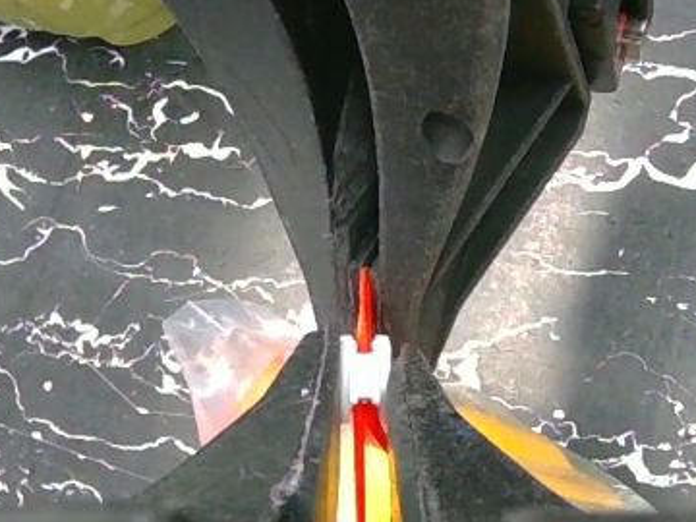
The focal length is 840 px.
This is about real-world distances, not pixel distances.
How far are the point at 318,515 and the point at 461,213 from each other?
69 millimetres

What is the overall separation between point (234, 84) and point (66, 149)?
0.391 meters

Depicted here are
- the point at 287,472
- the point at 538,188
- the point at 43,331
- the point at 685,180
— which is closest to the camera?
the point at 287,472

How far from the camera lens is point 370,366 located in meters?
0.150

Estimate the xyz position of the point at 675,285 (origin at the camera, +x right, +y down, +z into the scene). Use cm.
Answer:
(14.8, 1.1, 37.1)

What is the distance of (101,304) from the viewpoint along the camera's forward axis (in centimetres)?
46.2

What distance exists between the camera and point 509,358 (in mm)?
388

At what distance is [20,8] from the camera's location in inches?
17.19

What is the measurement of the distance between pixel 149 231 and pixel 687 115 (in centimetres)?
28.3

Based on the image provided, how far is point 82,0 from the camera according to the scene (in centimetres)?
43.0

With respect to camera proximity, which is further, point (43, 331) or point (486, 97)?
point (43, 331)

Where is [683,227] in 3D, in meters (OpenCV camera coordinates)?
(0.153, -0.015, 0.376)

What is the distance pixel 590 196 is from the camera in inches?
15.41

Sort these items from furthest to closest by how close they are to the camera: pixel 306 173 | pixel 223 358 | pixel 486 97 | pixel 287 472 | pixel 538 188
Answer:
pixel 223 358, pixel 538 188, pixel 306 173, pixel 486 97, pixel 287 472

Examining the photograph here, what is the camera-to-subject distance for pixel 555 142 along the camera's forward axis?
17.2cm

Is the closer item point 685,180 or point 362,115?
point 362,115

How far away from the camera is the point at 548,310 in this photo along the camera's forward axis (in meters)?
0.387

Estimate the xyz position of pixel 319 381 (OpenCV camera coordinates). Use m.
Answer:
(-0.004, 0.018, 0.123)

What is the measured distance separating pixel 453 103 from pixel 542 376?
0.942 ft

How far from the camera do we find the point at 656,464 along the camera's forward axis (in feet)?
1.178

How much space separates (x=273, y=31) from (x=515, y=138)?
5.5 centimetres

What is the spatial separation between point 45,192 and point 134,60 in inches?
3.63

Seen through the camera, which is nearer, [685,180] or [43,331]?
[685,180]
